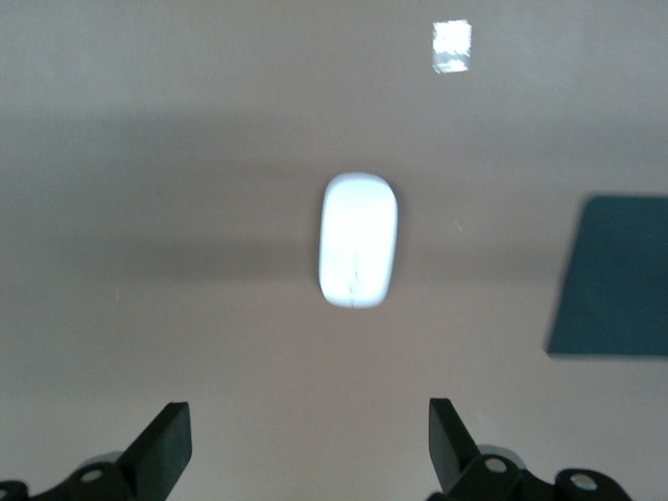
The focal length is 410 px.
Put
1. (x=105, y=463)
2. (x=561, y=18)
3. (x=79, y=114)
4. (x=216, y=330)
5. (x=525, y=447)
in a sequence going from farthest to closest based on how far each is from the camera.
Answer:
(x=525, y=447)
(x=216, y=330)
(x=79, y=114)
(x=561, y=18)
(x=105, y=463)

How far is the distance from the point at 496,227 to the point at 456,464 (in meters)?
0.262

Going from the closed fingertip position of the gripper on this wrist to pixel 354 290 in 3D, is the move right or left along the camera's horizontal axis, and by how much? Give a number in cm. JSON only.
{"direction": "right", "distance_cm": 2.5}

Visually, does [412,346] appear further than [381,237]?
Yes

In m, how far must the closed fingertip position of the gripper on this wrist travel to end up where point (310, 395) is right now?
0.255

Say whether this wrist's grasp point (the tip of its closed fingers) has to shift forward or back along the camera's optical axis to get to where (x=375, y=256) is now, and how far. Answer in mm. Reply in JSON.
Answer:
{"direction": "forward", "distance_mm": 174}

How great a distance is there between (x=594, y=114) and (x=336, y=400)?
1.110 ft

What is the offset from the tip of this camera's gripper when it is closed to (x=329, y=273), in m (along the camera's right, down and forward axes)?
(0.004, -0.046, 0.182)

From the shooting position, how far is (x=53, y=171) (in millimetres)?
321

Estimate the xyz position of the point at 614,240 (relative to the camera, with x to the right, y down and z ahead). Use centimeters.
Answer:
(23.9, -1.2, 34.5)

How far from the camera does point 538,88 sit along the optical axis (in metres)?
0.300

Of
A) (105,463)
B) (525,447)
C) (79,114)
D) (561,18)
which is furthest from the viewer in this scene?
(525,447)

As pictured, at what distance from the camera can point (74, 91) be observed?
0.979 ft

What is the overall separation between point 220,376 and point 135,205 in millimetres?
181

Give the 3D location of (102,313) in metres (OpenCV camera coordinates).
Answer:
(-0.216, 0.054, 0.370)

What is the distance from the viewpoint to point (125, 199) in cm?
33.0

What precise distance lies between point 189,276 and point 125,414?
18.1 centimetres

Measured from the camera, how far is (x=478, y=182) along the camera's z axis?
12.84 inches

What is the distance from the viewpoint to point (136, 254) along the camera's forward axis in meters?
0.348

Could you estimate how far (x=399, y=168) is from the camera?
322mm

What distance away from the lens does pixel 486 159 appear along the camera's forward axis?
1.048 feet

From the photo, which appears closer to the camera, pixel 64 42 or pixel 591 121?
pixel 64 42

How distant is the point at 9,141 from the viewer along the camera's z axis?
1.023 ft

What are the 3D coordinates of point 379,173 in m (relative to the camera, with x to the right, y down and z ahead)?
(0.034, -0.065, 0.324)

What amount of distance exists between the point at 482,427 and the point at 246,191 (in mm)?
340

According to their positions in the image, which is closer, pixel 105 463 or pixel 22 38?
pixel 105 463

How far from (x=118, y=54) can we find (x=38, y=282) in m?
0.212
